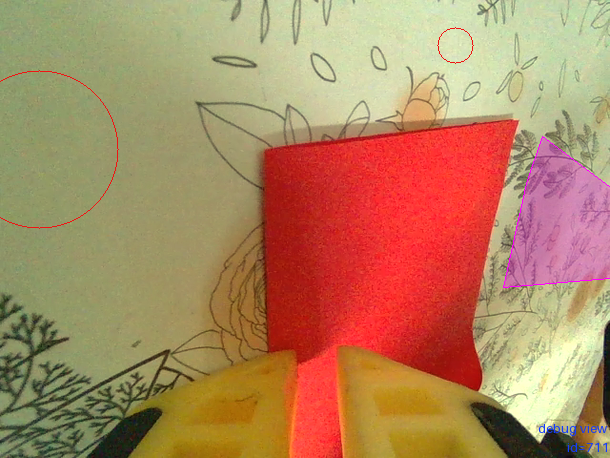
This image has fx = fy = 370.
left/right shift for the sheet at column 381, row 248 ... Right 2 centimeters.
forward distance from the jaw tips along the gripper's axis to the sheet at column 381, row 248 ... 2 centimeters.
